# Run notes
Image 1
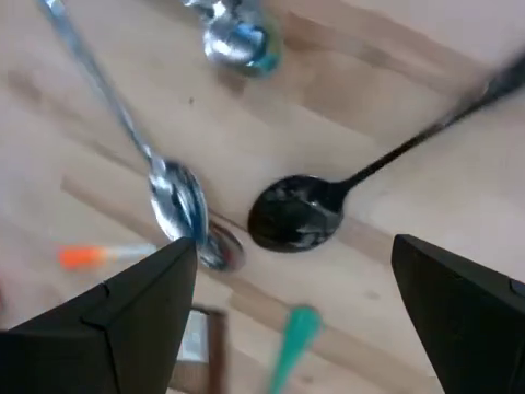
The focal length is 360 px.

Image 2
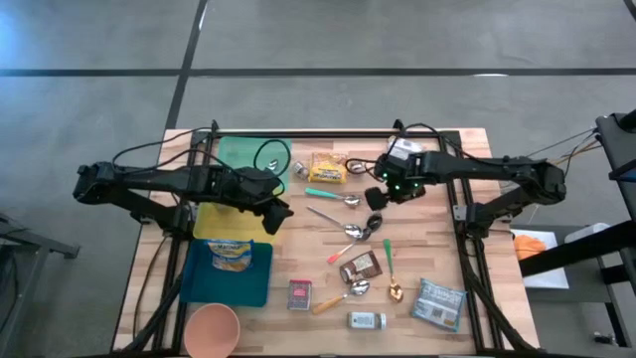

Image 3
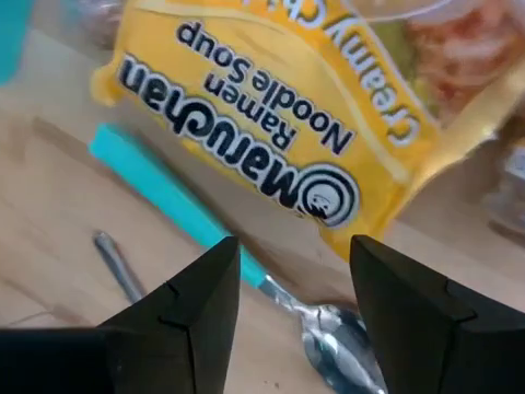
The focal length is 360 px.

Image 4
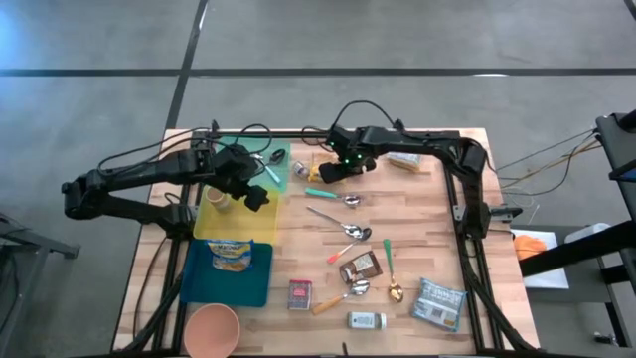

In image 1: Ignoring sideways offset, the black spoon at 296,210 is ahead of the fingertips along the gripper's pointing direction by 4 inches.
